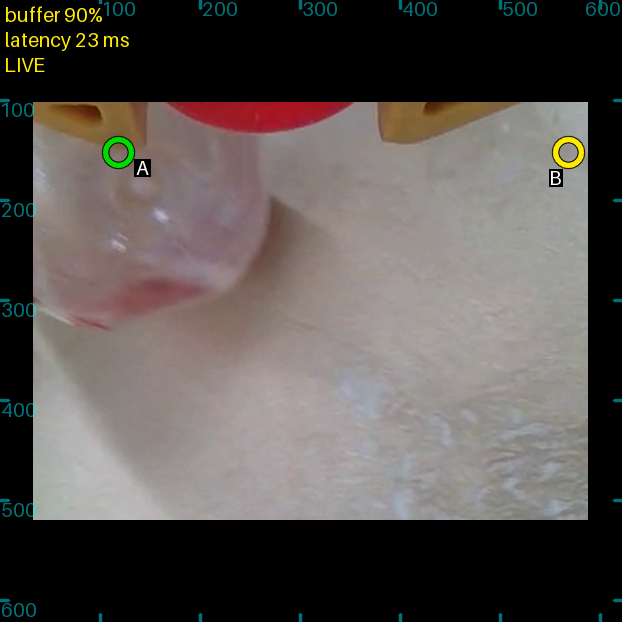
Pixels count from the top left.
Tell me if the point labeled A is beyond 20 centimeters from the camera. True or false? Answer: False.
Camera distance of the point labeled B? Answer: Approximately 14.9 centimeters.
